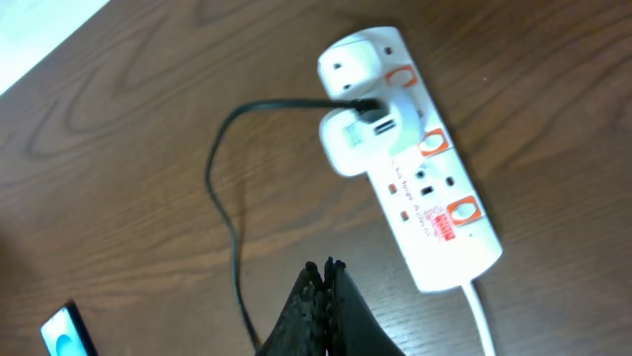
the surface at (235, 53) depth from viewpoint - 325 millimeters
more distant of the surface at (358, 136) / the surface at (91, 335) - the surface at (91, 335)
the surface at (103, 216) z-depth - 397 millimeters
estimated 3D distance, the surface at (317, 231) to the surface at (103, 216) - 284 millimeters
which farther the surface at (134, 61) or the surface at (317, 231) - the surface at (134, 61)
depth reading for the surface at (367, 100) - 217 millimeters
d(the surface at (91, 335), the surface at (358, 136)) - 435 millimeters
